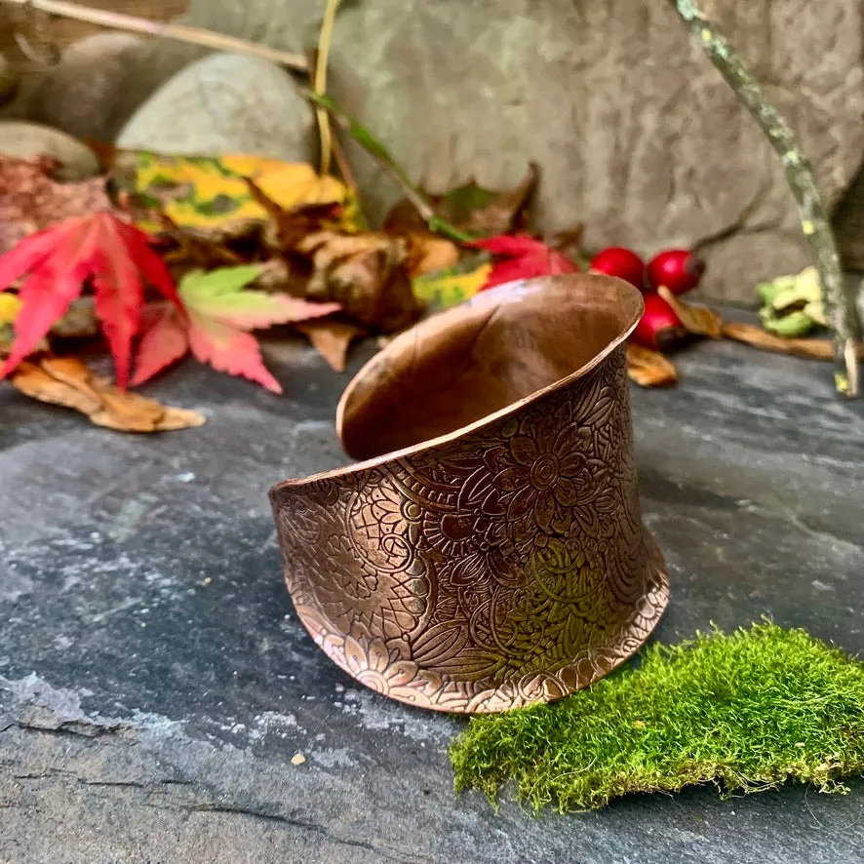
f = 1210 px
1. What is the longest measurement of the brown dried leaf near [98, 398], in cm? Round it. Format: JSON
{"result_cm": 4}
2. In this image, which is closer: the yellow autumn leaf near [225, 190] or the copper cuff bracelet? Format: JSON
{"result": "copper cuff bracelet"}
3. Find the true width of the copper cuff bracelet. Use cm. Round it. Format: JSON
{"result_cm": 6}
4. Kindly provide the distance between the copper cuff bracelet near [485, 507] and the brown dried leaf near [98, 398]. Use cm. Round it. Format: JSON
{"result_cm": 10}
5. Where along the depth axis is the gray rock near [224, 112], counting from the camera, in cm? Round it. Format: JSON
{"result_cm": 30}
